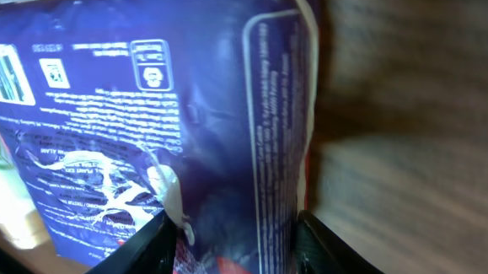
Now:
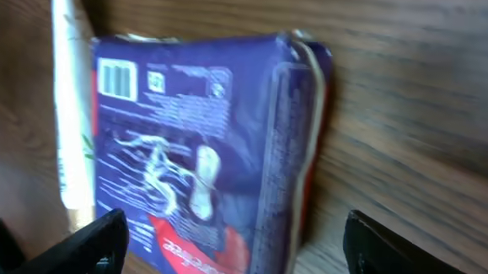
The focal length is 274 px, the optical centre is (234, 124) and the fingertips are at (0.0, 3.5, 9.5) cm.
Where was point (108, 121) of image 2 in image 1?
[13, 138]
